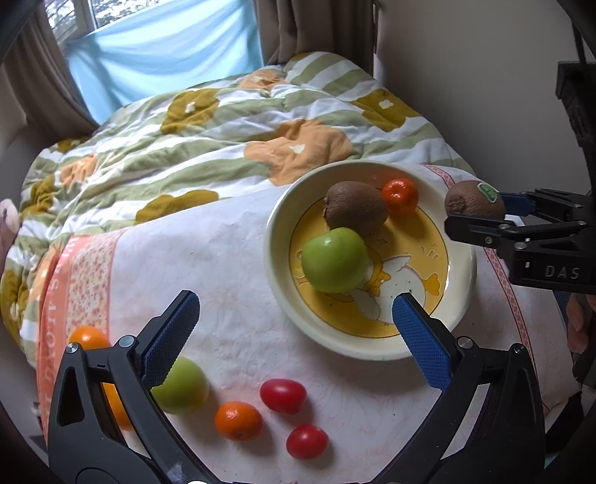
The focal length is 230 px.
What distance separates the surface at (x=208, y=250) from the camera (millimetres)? In camera coordinates, the surface at (x=208, y=250) has a depth of 226 mm.
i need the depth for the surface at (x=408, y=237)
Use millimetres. The camera is separated from the surface at (x=408, y=237) by 214 mm.
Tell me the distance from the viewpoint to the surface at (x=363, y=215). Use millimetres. Looking through the camera, the surface at (x=363, y=215) is about 193 mm away.
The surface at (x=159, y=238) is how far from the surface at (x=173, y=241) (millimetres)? Taking depth into account, the surface at (x=173, y=241) and the surface at (x=159, y=238) are 22 mm apart.
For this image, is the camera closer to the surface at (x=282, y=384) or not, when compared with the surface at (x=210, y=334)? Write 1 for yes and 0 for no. 1
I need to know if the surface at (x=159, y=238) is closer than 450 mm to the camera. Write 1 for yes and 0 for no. 1
